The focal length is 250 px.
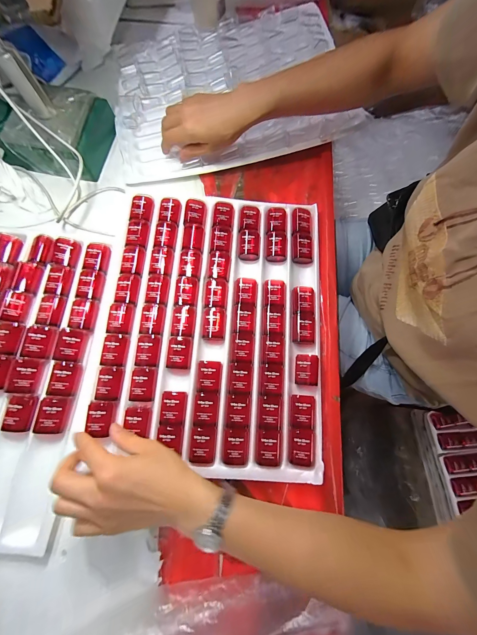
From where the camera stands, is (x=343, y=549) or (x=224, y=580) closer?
(x=343, y=549)

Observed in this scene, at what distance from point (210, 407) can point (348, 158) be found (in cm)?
76.2

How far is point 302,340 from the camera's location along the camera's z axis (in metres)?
0.340

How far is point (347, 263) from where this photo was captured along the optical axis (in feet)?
1.479

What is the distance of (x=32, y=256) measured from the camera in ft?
1.213

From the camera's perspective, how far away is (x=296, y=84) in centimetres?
33.3

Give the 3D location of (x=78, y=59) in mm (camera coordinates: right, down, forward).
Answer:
(-283, -461, 470)

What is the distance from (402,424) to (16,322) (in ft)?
2.659

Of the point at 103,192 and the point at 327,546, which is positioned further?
the point at 103,192

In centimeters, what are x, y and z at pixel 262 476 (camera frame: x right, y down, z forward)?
(3.1, 19.5, 30.2)

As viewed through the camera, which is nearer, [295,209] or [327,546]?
[327,546]

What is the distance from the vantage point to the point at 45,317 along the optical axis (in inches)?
13.63

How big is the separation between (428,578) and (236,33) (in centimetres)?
77.7

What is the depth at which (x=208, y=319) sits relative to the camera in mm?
342

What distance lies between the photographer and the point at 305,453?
0.298 meters

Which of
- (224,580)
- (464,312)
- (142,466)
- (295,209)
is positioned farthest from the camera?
(295,209)

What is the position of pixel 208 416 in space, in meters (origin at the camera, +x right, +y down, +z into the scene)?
(-0.036, 0.123, 0.310)

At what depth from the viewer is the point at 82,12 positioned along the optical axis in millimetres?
453

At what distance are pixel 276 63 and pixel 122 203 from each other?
0.361m

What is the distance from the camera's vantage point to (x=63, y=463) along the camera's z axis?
0.808 feet

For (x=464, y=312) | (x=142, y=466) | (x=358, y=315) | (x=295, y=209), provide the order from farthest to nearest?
1. (x=358, y=315)
2. (x=295, y=209)
3. (x=142, y=466)
4. (x=464, y=312)

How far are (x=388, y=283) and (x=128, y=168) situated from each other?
0.445 meters

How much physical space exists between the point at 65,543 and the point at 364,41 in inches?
27.45
